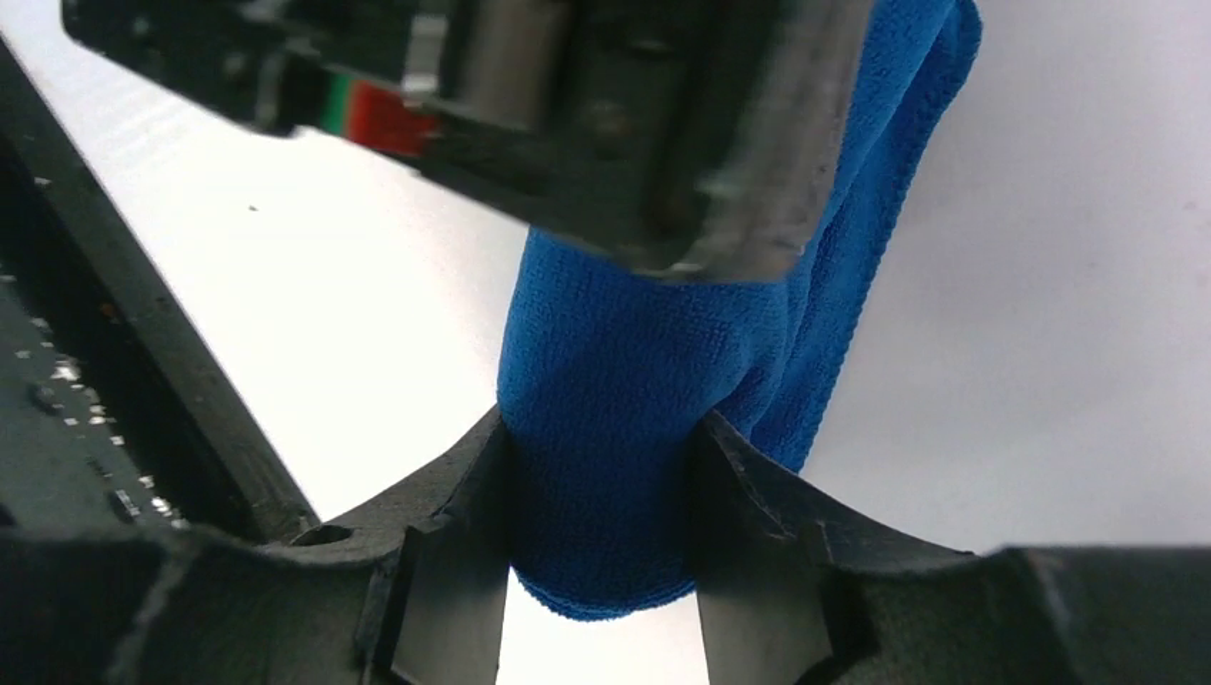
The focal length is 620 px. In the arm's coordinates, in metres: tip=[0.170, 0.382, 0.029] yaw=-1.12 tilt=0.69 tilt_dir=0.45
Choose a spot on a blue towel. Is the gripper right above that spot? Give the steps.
Blue towel: at (637, 353)
Where the gripper would land: (604, 412)
Error right in the picture ≈ 0.006 m
Error up in the picture ≈ 0.024 m
Picture right, in the arm's axes = (cos(yaw), sin(yaw)) = (cos(-1.12), sin(-1.12)) = (0.436, -0.900)
Picture up, in the arm's axes = (-sin(yaw), cos(yaw)) = (0.900, 0.436)
Move = error right × picture right + error up × picture up = 0.006 × (0.436, -0.900) + 0.024 × (0.900, 0.436) = (0.024, 0.005) m
Target = tip + move = (0.170, 0.382) + (0.024, 0.005) = (0.194, 0.387) m
Length of the move = √(0.024² + 0.005²) = 0.025 m
Lined up (within 0.02 m)? 0.025 ≥ 0.02, so no
